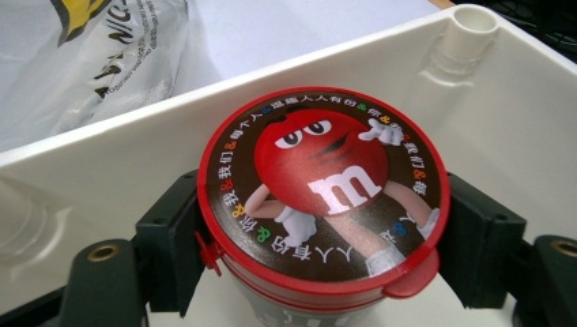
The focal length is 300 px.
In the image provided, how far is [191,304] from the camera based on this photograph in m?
0.132

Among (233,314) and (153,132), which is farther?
(233,314)

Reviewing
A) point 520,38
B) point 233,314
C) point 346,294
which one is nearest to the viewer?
point 346,294

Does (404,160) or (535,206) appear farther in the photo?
(535,206)

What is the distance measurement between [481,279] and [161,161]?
0.097m

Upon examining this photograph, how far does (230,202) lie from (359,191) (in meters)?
0.027

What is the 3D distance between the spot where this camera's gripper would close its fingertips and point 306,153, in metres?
0.045

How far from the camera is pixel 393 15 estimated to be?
26.0cm

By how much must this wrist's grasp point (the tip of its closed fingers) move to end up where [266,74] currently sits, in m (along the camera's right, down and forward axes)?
(-0.016, -0.035, -0.016)

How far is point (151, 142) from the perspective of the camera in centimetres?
9.3

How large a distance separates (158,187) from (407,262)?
0.090 metres

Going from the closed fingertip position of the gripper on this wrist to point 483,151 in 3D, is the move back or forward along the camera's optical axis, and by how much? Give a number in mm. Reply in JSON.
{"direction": "forward", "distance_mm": 25}

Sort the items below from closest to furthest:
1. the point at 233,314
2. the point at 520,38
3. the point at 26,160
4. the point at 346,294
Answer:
the point at 346,294 → the point at 26,160 → the point at 520,38 → the point at 233,314

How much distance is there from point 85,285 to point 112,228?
0.233 ft

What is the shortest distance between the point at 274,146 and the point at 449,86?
0.335 feet

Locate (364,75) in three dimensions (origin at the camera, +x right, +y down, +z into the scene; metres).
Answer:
(0.030, -0.035, 0.119)

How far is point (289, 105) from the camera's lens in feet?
0.260

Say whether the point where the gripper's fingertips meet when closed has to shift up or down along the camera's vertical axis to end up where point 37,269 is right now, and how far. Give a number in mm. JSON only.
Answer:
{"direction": "down", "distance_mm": 24}

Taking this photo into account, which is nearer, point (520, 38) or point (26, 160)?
point (26, 160)

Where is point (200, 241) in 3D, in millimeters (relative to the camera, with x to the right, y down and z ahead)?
(-21, 19, 71)

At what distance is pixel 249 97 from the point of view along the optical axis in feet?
0.325

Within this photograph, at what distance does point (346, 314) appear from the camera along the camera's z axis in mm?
64

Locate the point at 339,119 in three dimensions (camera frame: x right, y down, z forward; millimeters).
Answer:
(13, -11, 75)

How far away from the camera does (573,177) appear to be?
109 mm

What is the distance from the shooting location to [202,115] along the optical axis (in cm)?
9.5

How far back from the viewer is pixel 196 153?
106 millimetres
